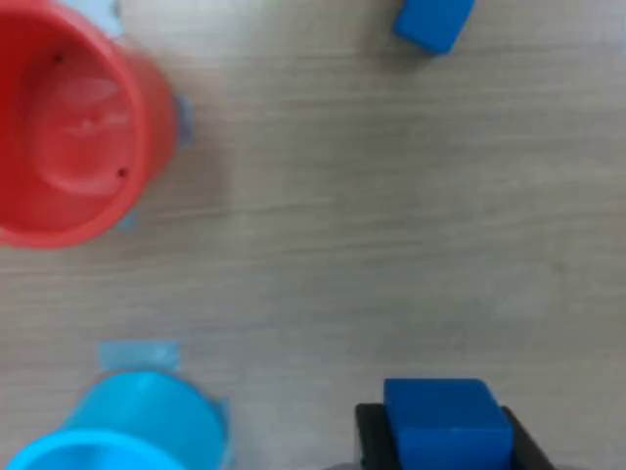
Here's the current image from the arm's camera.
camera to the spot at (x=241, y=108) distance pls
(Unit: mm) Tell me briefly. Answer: Roughly 290 millimetres from the viewpoint.
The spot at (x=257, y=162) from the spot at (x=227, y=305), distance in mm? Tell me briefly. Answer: Around 79 millimetres.
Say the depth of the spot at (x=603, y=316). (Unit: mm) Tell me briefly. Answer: It's 312 millimetres away.
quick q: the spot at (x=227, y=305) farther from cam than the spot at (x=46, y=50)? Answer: Yep
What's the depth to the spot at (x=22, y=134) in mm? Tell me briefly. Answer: The camera is 286 millimetres from the spot at (x=22, y=134).
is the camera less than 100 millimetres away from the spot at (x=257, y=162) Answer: Nope
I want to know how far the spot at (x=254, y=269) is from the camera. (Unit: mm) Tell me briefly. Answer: Roughly 312 millimetres.
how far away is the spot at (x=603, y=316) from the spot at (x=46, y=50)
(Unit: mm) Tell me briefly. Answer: Estimated: 302 millimetres.
